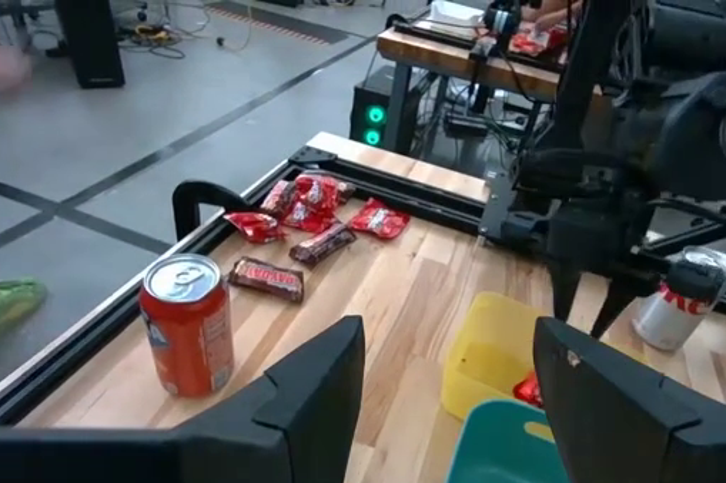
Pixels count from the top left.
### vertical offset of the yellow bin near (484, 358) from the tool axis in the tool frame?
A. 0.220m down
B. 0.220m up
A.

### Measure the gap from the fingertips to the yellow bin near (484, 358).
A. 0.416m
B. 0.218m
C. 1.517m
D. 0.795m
A.

